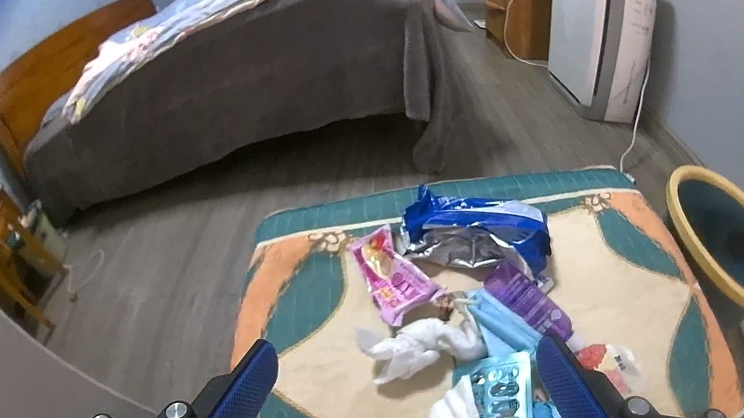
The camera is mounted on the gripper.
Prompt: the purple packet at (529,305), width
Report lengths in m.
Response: The real width of the purple packet at (529,305) is roughly 0.029 m.

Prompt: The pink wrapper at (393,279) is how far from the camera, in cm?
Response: The camera sees the pink wrapper at (393,279) at a depth of 30.9 cm.

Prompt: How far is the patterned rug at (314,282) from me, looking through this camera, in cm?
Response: The distance from the camera to the patterned rug at (314,282) is 33.2 cm.

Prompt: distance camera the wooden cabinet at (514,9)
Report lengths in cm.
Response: The distance between the lens and the wooden cabinet at (514,9) is 116.3 cm.

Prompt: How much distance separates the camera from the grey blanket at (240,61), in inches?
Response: The grey blanket at (240,61) appears at a camera distance of 24.2 in.

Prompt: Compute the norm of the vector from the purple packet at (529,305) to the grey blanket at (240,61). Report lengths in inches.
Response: The vector from the purple packet at (529,305) to the grey blanket at (240,61) has a length of 31.6 in.

